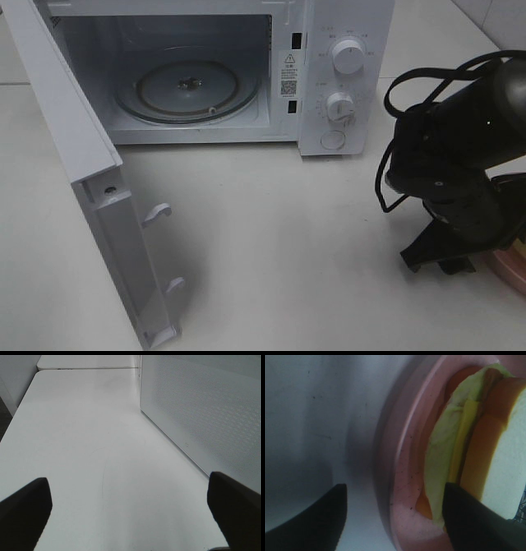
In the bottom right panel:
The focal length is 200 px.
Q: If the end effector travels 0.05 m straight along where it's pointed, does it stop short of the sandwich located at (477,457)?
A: Nope
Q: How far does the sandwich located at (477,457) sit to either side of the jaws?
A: Right: 6.0 cm
